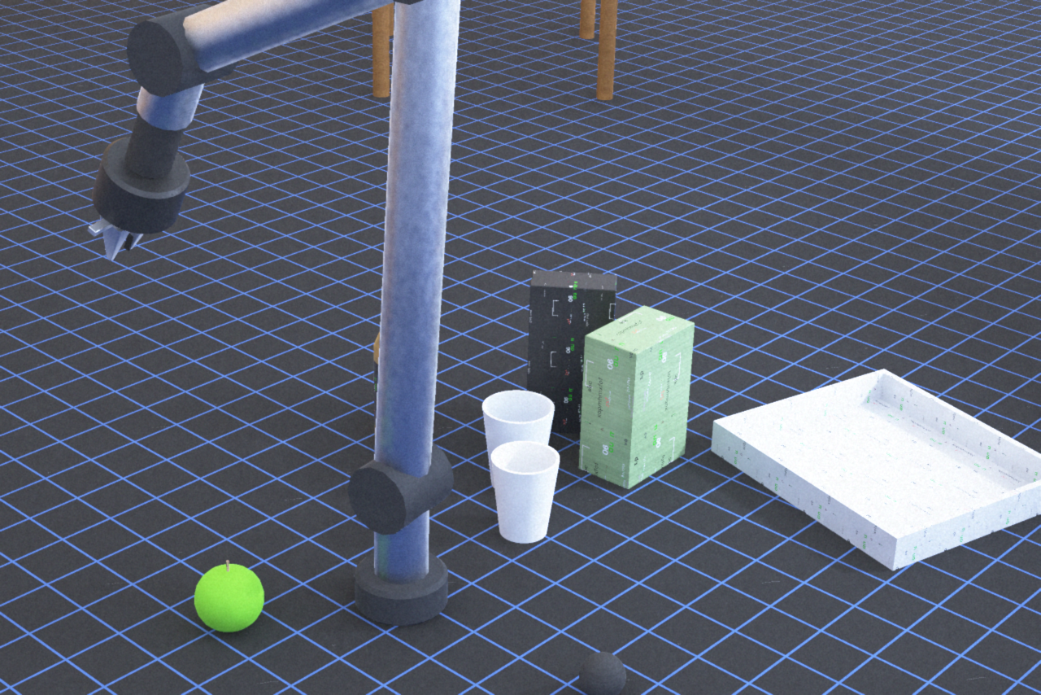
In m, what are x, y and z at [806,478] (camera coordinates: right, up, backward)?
(0.286, -0.132, -1.766)

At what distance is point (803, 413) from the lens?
6.358 feet

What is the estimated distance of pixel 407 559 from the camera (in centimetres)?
156.6

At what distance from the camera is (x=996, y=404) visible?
2005 mm

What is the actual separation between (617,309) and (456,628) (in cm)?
72.7

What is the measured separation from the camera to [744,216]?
2.518 meters

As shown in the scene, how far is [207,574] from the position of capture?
1.550 metres

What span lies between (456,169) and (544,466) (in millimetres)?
1025

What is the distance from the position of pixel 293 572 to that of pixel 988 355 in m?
0.931

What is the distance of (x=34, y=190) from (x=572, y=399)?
102.8 centimetres

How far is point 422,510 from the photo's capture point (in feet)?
5.064

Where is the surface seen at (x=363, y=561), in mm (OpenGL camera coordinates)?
(-144, -195, -1608)

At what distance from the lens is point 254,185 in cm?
258.0

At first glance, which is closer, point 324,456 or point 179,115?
point 179,115

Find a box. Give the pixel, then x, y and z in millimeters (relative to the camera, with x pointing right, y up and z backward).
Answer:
[564,335], at (46, 12, -1865)

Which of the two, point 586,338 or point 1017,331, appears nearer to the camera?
point 586,338

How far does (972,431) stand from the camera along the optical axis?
1.892 metres

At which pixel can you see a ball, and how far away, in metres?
[602,675], 1.466 metres

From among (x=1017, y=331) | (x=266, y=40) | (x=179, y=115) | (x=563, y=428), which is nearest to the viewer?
(x=266, y=40)
